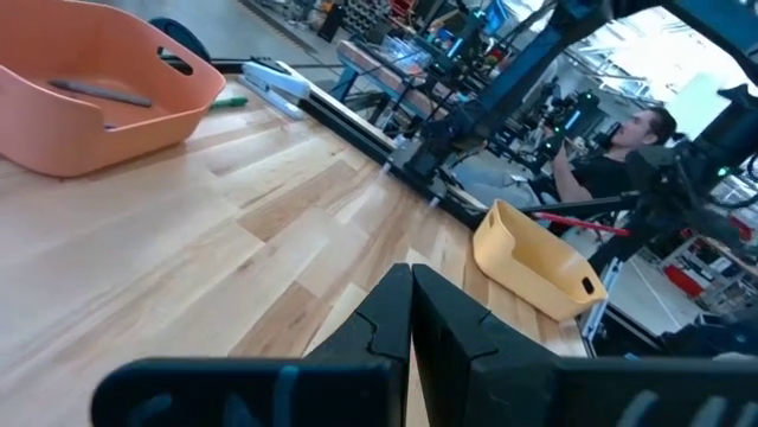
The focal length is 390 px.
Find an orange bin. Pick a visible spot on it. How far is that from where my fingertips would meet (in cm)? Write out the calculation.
Where the fingertips would meet: at (417, 284), depth ~ 11.0 cm
Orange bin: at (509, 247), depth ~ 55.4 cm
Forward = object depth - fingertip depth = 55.4 - 11.0 = 44.4 cm
Right of the fingertips ~ 17.5 cm
Down from the fingertips ~ 2.5 cm
Straight-line distance = sqrt(forward**2 + right**2 + down**2) = sqrt(44.4**2 + 17.5**2 + 2.5**2) = 47.8 cm
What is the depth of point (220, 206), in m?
0.376
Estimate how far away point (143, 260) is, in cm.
28.3
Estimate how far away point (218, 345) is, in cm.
26.2
